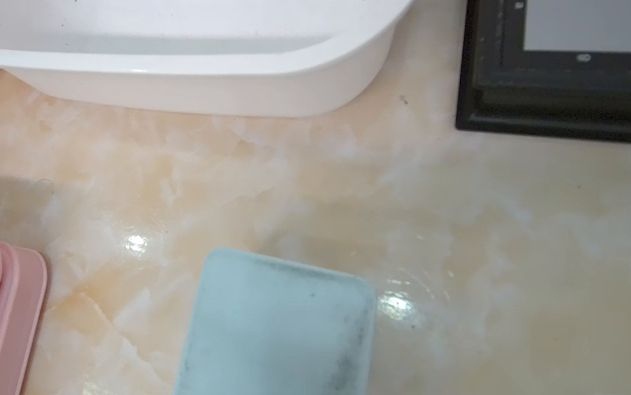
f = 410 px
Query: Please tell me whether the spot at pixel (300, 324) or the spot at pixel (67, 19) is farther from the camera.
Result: Looks like the spot at pixel (67, 19).
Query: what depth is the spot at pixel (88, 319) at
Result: Looks like 20.1 cm.
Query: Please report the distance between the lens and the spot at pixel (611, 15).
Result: 17.7 cm from the camera.
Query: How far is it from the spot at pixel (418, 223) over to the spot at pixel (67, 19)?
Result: ~25.6 cm
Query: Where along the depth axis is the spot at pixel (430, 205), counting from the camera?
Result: The depth is 20.2 cm.
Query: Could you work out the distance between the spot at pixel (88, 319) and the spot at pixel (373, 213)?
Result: That's roughly 15.8 cm.
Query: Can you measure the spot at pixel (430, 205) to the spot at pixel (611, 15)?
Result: ~8.8 cm
